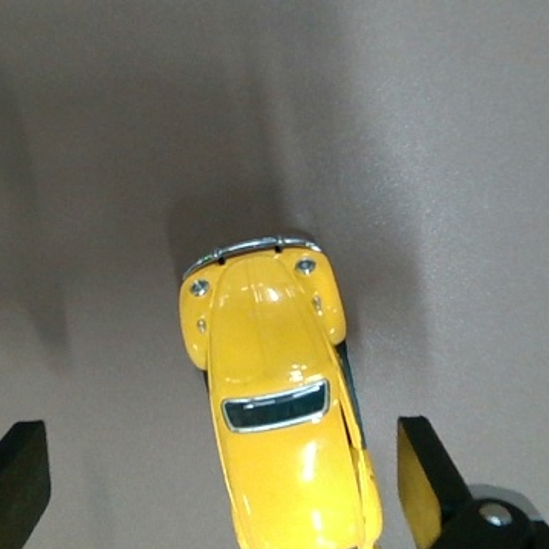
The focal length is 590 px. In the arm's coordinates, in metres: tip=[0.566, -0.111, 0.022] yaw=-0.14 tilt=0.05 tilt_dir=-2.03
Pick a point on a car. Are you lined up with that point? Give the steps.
Car: at (282, 430)
Spot straight below the gripper: (224, 425)
Error right in the picture ≈ 0.016 m
Error up in the picture ≈ 0.009 m
Picture right, in the arm's axes = (cos(yaw), sin(yaw)) = (cos(-0.14), sin(-0.14)) = (0.990, -0.140)
Picture up, in the arm's axes = (-sin(yaw), cos(yaw)) = (0.140, 0.990)
Move = error right × picture right + error up × picture up = 0.016 × (0.990, -0.140) + 0.009 × (0.140, 0.990) = (0.017, 0.007) m
Target = tip + move = (0.566, -0.111) + (0.017, 0.007) = (0.583, -0.104) m
Distance to move = √(0.017² + 0.007²) = 0.018 m
Lined up (within 0.02 m)? 0.018 < 0.02, so yes
